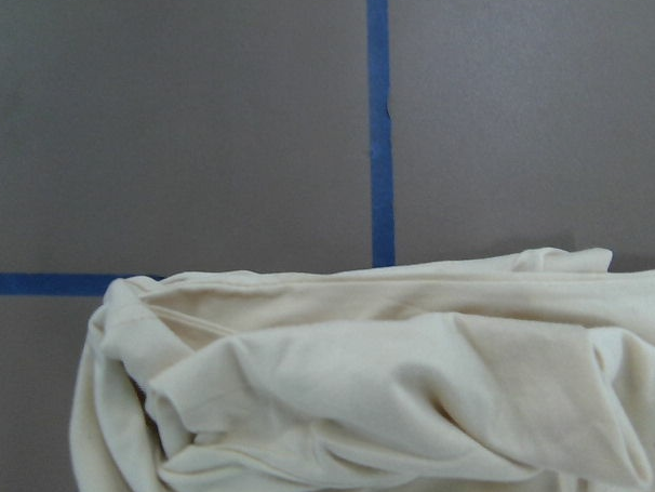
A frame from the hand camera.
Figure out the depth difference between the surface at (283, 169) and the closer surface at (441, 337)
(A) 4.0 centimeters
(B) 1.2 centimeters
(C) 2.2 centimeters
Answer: A
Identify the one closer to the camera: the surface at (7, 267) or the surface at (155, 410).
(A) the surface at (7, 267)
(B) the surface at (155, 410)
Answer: B
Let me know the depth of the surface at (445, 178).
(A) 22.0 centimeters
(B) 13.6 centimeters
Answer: A
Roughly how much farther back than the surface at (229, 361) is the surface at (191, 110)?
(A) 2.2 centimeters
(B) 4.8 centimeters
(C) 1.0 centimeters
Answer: B
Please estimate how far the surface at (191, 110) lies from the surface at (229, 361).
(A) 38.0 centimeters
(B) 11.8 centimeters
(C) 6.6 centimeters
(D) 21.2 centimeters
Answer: B
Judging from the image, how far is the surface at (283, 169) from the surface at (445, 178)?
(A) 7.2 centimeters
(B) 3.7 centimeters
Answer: A
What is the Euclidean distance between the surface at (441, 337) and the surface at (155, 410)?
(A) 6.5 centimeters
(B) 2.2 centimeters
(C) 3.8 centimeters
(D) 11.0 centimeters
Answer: D
